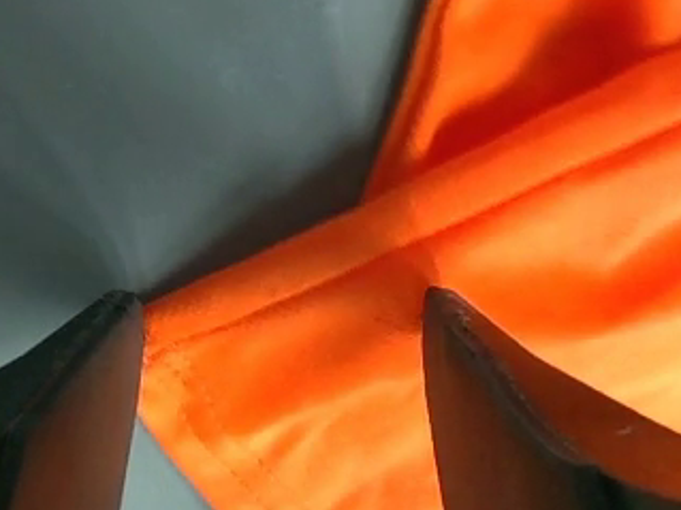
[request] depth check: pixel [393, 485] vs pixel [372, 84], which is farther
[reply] Pixel [393, 485].
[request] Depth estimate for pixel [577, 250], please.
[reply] 0.167m.
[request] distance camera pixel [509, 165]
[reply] 0.150m.
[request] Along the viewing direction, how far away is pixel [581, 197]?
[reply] 0.159m.
